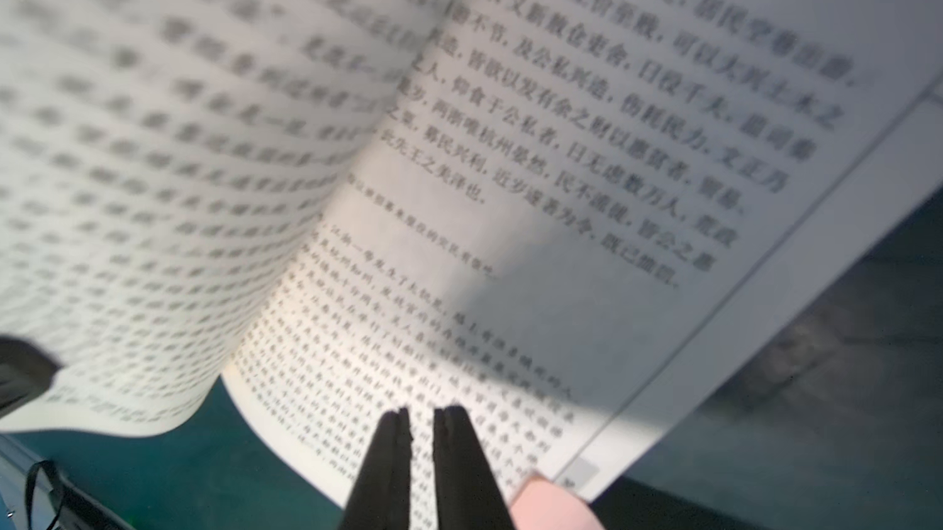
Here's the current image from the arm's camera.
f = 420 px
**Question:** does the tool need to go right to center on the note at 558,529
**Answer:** yep

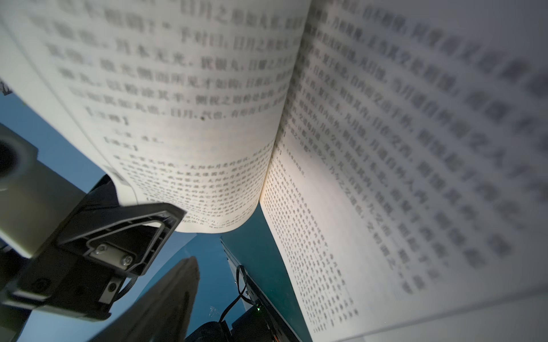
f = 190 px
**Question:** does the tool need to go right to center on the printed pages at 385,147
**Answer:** yep

